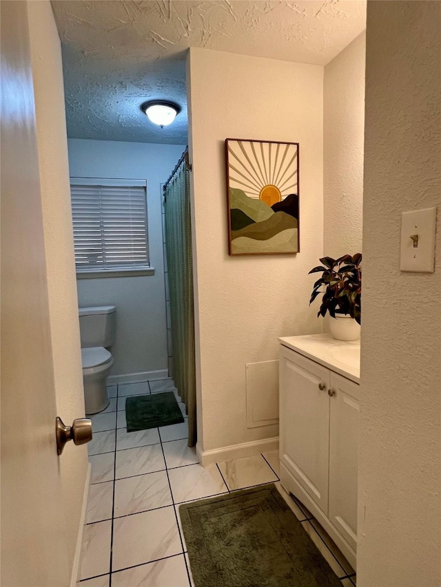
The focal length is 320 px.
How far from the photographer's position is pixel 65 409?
1.29 m

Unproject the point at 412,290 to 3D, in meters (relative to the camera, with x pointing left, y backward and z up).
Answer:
(-0.37, -0.62, 0.01)

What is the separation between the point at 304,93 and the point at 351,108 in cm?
34

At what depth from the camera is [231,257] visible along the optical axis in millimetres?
1934

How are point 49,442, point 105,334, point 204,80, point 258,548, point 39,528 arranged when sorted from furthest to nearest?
1. point 105,334
2. point 204,80
3. point 258,548
4. point 49,442
5. point 39,528

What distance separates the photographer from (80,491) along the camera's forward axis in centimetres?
154

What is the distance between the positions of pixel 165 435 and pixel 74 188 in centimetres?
232

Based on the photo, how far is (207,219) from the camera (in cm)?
186

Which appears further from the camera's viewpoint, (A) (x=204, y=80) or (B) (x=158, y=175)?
(B) (x=158, y=175)

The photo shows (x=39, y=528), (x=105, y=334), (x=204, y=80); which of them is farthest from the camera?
(x=105, y=334)

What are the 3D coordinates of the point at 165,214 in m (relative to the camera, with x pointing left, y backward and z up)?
(0.52, -3.07, 0.75)

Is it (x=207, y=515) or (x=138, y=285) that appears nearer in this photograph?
(x=207, y=515)

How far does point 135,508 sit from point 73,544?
1.42ft

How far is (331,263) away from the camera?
171 cm

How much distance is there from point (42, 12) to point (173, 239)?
1593mm

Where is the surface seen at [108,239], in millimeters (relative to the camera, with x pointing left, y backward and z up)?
(1090, -3148, 530)

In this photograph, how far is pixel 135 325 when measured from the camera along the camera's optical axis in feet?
10.7

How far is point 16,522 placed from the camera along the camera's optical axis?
34 cm

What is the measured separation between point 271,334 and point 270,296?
0.24 meters

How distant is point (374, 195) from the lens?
704 mm

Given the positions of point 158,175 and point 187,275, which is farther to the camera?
point 158,175

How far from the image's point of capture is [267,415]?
2096mm

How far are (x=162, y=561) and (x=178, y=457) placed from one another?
2.31ft
